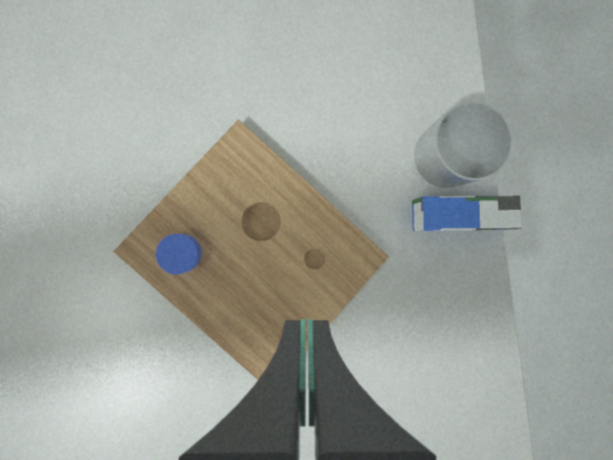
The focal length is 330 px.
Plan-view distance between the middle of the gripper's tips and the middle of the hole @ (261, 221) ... 2.0 inches
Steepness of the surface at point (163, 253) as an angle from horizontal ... 0°
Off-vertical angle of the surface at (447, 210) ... 90°
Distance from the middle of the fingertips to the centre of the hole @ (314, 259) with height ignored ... 1.0 inches
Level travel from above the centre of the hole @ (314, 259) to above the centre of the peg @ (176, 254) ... 2.9 inches
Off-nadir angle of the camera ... 4°
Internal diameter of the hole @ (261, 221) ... 0.9 inches
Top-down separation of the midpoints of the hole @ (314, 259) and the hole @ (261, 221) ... 1.5 inches
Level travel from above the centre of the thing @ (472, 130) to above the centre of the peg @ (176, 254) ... 6.6 inches
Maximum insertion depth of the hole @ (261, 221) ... 0.3 inches
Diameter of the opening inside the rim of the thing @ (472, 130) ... 1.6 inches
